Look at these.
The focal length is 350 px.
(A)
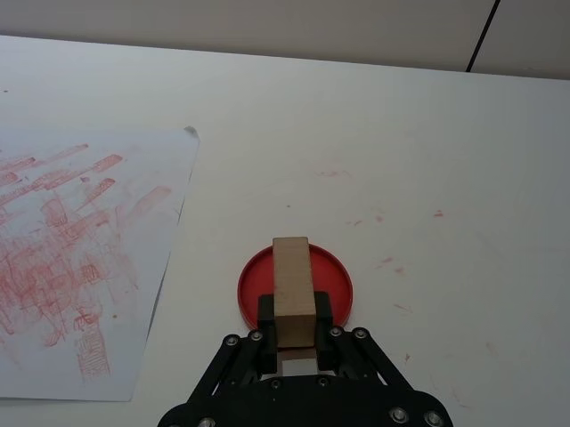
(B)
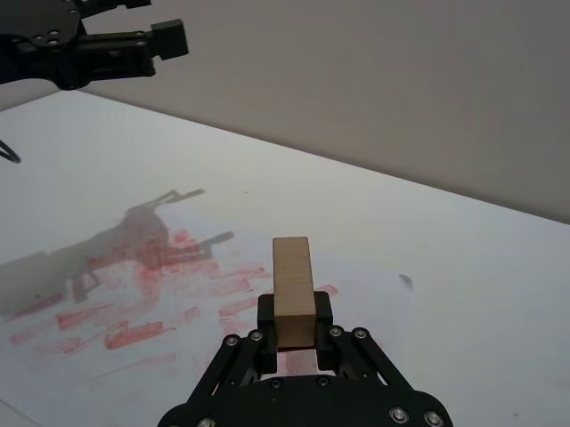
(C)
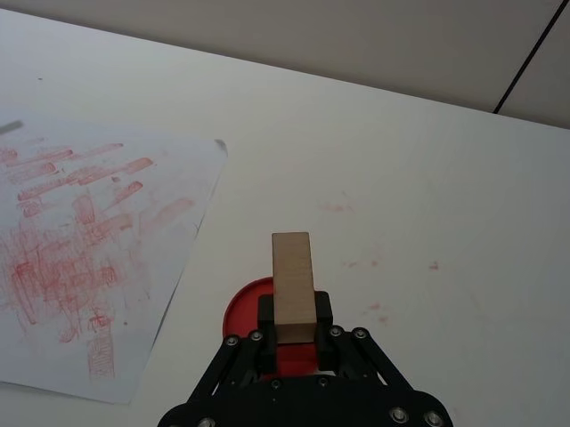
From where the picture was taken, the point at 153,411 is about 18.9 centimeters away.
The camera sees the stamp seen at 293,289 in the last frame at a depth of 16.2 centimeters.
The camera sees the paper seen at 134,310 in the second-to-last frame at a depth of 29.2 centimeters.
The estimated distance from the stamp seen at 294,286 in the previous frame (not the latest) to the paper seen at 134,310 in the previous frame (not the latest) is 19.0 centimeters.
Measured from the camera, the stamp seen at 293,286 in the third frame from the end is 16.4 centimeters away.
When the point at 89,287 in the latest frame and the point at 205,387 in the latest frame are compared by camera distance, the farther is the point at 89,287 in the latest frame.
